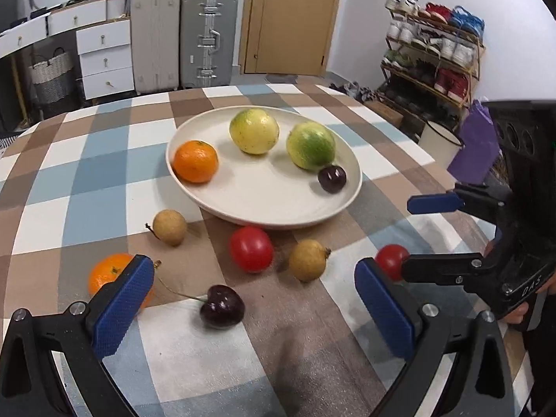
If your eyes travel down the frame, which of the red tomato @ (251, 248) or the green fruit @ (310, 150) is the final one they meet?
the red tomato

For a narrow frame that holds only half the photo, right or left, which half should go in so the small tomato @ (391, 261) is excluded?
left

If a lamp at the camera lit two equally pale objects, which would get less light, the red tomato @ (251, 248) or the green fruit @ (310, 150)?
the green fruit

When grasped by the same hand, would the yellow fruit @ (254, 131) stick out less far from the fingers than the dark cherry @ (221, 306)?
no

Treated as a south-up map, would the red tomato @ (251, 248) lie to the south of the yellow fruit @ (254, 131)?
no

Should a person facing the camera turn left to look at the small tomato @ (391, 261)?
yes

